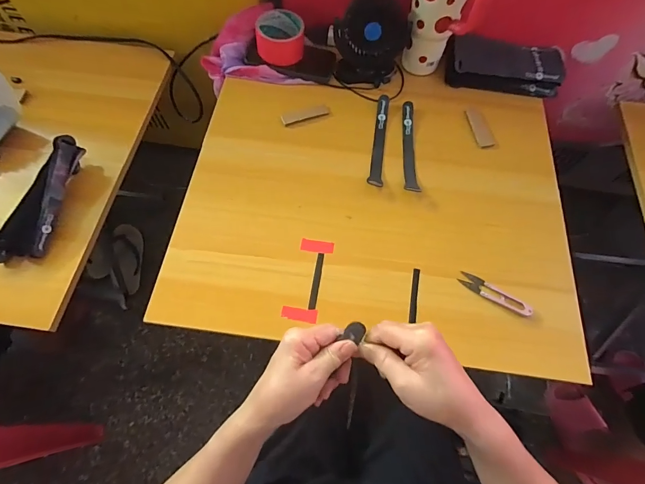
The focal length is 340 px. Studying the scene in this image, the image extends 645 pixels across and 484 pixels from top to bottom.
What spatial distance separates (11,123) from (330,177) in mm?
606

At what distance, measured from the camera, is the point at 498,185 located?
0.56m

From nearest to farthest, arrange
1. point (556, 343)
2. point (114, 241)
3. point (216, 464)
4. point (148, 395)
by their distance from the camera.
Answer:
point (216, 464)
point (556, 343)
point (148, 395)
point (114, 241)

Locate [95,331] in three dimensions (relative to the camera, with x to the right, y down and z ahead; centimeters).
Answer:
(-68.1, 26.9, 102.7)

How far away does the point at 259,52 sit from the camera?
2.099 ft

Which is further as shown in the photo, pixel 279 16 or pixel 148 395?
pixel 148 395

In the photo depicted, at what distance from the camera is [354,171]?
0.56 metres

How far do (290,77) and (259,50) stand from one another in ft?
0.25

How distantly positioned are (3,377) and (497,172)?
131.7cm

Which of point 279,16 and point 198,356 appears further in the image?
point 198,356

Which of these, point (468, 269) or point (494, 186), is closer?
point (468, 269)

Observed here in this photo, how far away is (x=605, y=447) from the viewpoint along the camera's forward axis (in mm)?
753

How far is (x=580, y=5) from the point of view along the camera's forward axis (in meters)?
0.58

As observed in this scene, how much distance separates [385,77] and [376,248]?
0.34m

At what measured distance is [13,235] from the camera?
536 mm

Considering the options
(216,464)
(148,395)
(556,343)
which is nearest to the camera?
(216,464)

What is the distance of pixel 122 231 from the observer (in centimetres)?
109.4

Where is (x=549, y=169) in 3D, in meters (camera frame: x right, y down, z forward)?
(0.375, -0.119, 0.566)

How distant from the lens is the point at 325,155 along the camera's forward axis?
57.3 centimetres

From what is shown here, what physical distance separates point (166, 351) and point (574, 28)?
3.994 ft

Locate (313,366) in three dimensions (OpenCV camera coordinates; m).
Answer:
(-0.008, 0.117, 0.322)

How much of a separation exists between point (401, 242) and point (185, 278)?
31.9cm

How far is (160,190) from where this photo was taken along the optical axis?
1177 mm
